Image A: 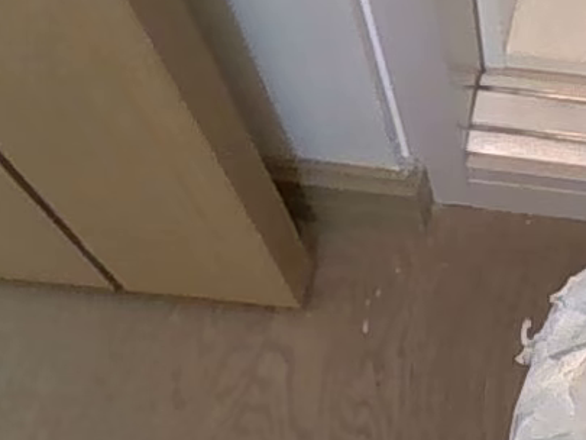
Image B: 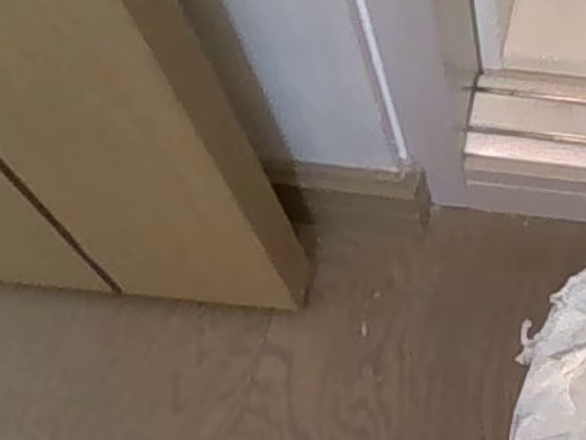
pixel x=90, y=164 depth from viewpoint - 0.652m
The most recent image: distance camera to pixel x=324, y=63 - 0.689m
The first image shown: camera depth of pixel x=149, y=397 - 0.806m
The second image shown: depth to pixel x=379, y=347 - 0.781m
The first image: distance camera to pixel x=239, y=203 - 0.656m
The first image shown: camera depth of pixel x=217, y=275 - 0.769m
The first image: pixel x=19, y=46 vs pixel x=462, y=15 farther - pixel x=462, y=15
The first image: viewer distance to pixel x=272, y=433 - 0.763m
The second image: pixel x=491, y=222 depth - 0.820m
